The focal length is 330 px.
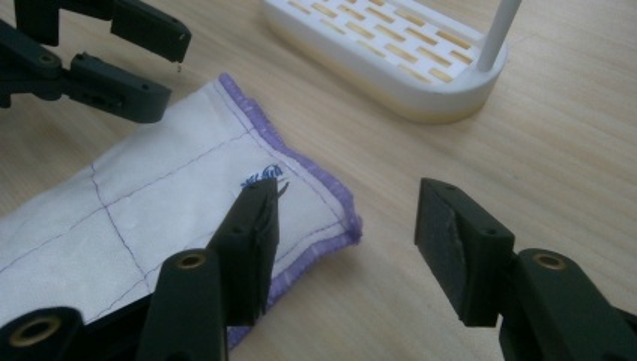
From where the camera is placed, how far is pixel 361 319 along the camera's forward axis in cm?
13.5

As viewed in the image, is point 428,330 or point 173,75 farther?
point 173,75

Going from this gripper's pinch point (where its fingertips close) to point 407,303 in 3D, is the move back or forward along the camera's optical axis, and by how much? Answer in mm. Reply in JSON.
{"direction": "forward", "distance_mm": 24}

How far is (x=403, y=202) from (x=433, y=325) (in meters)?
0.055

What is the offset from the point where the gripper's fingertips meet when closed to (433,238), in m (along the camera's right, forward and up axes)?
(0.023, -0.021, -0.010)

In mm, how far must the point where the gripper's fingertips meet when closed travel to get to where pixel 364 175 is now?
57

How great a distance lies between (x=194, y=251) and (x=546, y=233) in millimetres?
148

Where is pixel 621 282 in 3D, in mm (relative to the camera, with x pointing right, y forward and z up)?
(123, 131, -41)

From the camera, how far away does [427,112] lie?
6.59 inches

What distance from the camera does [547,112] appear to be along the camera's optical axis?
0.172 m

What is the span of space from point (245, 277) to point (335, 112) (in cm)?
13.4

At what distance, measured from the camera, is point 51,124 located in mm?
208

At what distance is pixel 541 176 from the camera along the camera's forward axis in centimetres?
15.6

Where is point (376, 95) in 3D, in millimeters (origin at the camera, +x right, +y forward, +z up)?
(32, 181, 47)

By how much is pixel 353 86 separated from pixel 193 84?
103 mm

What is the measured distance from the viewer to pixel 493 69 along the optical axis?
156 mm

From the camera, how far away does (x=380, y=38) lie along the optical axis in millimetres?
194

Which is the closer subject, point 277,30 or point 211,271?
point 211,271

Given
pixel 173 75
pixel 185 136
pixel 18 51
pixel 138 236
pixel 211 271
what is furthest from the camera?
pixel 173 75

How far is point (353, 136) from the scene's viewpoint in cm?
17.8

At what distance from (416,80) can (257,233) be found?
0.121m

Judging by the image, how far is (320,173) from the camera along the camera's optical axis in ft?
0.514

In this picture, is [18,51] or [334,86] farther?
[334,86]

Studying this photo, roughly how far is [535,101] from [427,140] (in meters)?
0.064

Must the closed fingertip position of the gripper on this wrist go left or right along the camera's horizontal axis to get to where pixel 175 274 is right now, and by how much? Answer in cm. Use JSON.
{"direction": "left", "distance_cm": 3.6}

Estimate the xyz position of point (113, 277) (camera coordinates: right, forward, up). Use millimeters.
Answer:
(-98, 156, -47)

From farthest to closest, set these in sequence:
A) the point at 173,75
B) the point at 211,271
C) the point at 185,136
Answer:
1. the point at 173,75
2. the point at 185,136
3. the point at 211,271
